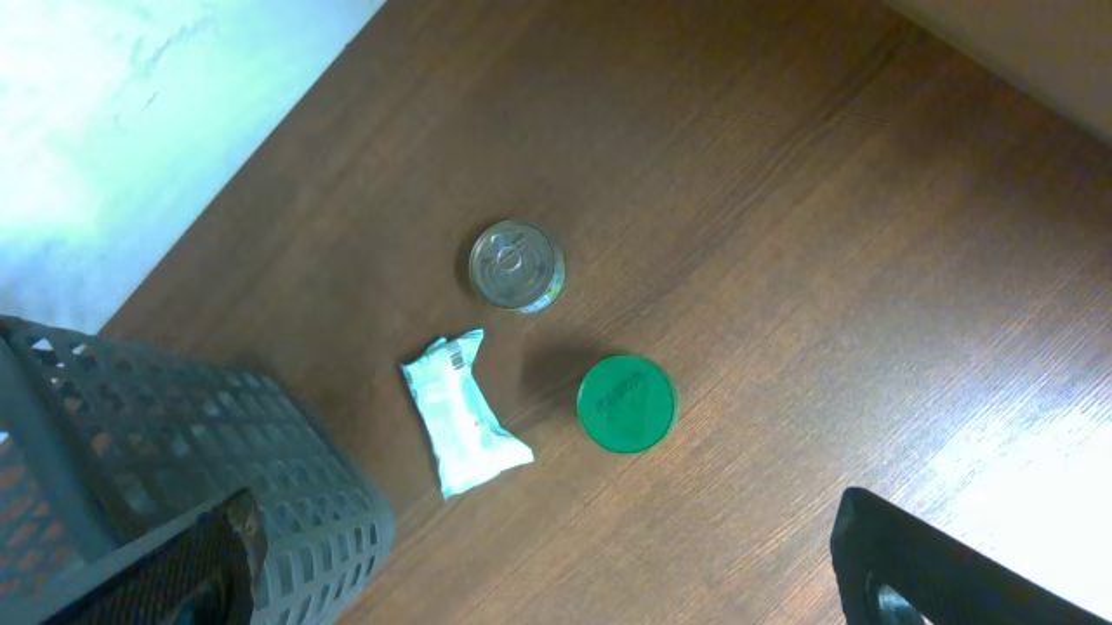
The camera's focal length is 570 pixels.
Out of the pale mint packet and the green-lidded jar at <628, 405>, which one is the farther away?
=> the pale mint packet
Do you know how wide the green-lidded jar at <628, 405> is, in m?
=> 0.067 m
